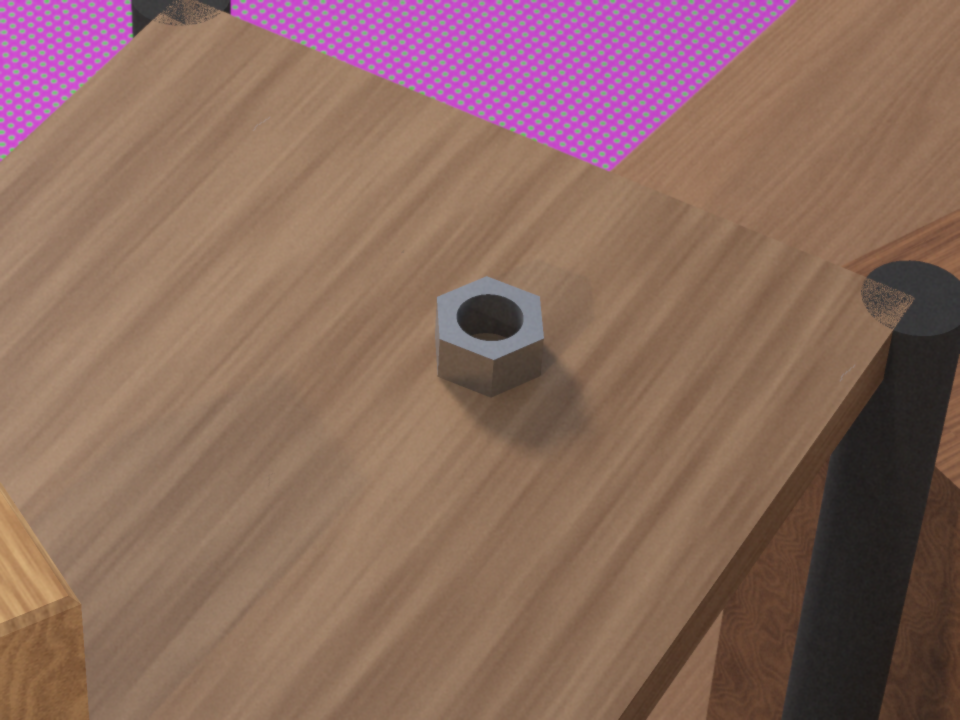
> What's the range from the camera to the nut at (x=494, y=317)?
Approx. 22.7 in
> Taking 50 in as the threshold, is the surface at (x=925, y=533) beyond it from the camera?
No
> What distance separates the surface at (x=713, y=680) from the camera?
Approx. 30.6 in
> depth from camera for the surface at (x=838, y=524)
Approx. 24.7 in
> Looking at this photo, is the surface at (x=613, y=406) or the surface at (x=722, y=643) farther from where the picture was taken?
The surface at (x=722, y=643)
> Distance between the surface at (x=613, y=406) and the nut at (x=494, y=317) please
Approx. 1.1 in
